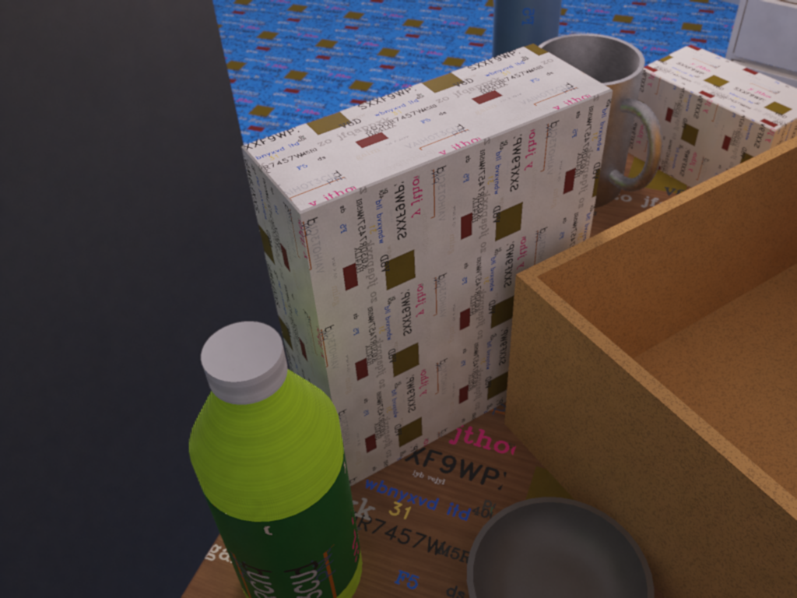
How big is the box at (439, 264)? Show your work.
Physical span ~ 17.3 cm
Opposite edges: (279, 321), (593, 211)
Apparent span = sqrt((593 - 279)**2 + (321 - 211)**2) = 333 px
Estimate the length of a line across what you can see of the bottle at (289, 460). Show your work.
Physical span ~ 5.9 cm
Opposite edges: (197, 476), (344, 451)
Apparent span = sqrt((344 - 197)**2 + (476 - 451)**2) = 149 px
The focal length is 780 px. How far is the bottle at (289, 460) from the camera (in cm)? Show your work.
Depth = focal length * physical span / apparent span = 780 * 5.9 / 149 = 30.9 cm
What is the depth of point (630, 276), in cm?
43.0
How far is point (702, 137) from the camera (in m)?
0.59
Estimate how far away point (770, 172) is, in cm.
44.8
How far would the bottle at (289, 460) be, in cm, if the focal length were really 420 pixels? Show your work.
Depth = focal length * physical span / apparent span = 420 * 5.9 / 149 = 16.6 cm
